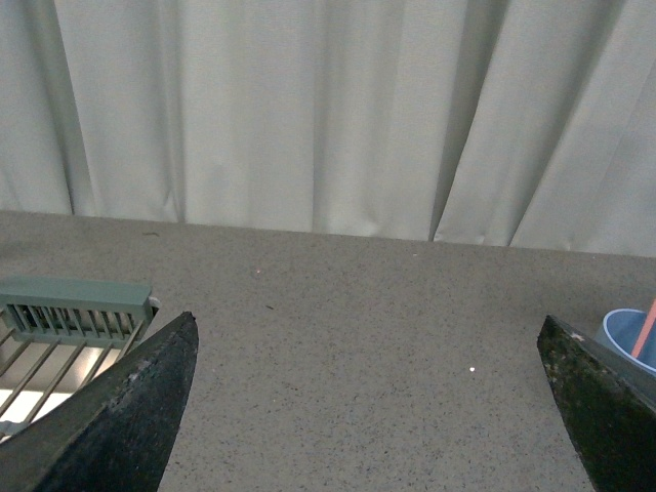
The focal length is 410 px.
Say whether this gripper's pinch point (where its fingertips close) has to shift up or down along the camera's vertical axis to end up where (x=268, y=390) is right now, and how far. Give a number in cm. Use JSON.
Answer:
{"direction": "down", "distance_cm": 11.7}

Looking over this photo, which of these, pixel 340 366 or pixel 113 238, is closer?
pixel 340 366

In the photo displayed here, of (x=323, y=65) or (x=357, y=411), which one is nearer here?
(x=357, y=411)

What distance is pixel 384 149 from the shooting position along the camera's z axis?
580mm

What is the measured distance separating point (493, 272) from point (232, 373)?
0.405 meters

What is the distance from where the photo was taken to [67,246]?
59.8 centimetres

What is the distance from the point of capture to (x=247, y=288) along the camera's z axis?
54.1 cm

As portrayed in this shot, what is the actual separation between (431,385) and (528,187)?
1.202 feet

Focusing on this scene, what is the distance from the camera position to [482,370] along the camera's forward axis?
0.450 meters

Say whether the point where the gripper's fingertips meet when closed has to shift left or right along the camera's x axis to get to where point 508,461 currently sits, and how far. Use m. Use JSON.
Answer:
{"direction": "right", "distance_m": 0.154}

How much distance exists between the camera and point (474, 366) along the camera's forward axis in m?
0.454

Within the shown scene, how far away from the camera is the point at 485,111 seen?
0.531 m

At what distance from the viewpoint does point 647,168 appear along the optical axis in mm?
586

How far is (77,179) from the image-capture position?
0.651 metres

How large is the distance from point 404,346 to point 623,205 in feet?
1.425

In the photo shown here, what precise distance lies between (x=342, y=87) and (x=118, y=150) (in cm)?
34.4

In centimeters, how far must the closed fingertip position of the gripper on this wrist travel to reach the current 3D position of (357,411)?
32.4

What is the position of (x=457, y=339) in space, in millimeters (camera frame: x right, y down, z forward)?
(155, 104, 488)

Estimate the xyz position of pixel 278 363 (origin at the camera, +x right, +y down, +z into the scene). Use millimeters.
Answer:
(-53, 119, 440)

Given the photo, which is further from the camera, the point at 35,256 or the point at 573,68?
the point at 35,256

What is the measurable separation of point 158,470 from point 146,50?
58.5cm

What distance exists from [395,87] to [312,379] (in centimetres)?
37.4

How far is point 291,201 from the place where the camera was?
0.632 metres

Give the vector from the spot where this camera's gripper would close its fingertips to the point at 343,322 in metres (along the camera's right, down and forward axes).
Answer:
(0.011, 0.064, 0.398)

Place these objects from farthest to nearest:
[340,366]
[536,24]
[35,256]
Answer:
1. [35,256]
2. [536,24]
3. [340,366]

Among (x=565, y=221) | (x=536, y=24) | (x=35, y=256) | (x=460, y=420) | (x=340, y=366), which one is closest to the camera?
(x=460, y=420)

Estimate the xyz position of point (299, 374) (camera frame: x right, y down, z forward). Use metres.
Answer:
(-0.029, 0.128, 0.428)
